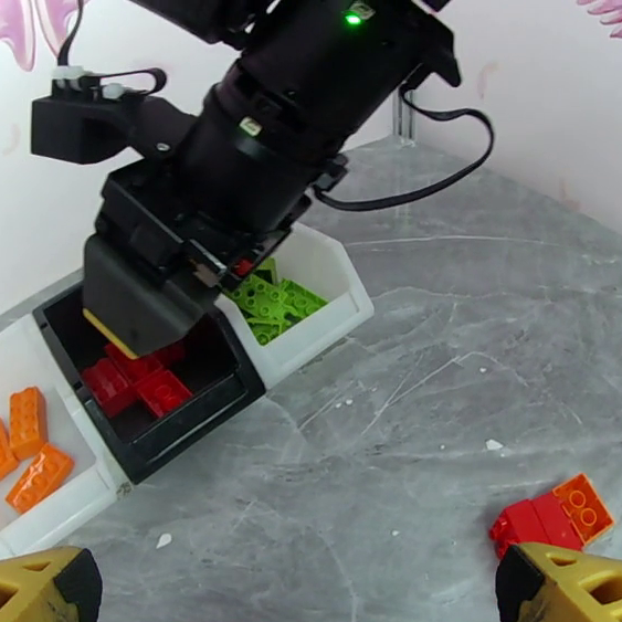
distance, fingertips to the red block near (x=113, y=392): 0.310 m.
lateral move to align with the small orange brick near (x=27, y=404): 0.243 m left.
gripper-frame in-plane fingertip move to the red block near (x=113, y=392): 0.155 m left / 0.111 m down.
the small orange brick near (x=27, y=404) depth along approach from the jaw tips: 0.235 m.
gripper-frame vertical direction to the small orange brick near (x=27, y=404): Down.
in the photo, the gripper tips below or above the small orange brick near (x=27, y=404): Below.
